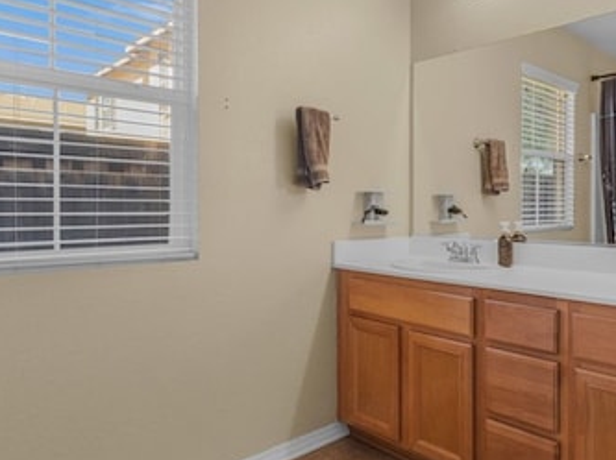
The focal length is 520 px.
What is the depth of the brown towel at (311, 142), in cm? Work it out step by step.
Endpoints: (313, 106), (313, 189)
Physical span ~ 35.6 cm
Apparent span = 189 - 106 = 83 px
Distance = focal length * physical span / apparent span = 520 * 35.6 / 83 = 223.0 cm
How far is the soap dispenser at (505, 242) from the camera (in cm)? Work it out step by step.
Endpoints: (505, 221), (505, 267)
Physical span ~ 20.6 cm
Apparent span = 267 - 221 = 46 px
Distance = focal length * physical span / apparent span = 520 * 20.6 / 46 = 232.9 cm
